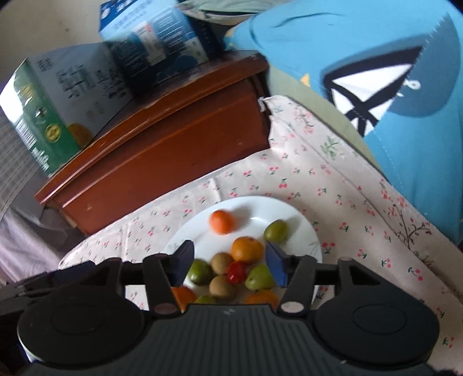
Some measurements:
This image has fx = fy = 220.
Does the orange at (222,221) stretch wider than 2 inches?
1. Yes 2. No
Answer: 2
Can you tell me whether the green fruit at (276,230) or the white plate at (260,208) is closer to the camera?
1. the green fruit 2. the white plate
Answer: 1
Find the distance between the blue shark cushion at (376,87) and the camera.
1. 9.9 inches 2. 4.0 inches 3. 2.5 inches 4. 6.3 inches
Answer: 2
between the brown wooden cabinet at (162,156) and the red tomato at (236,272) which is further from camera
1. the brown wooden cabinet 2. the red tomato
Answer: 1
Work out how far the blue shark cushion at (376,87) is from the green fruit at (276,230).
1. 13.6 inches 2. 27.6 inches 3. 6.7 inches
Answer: 3
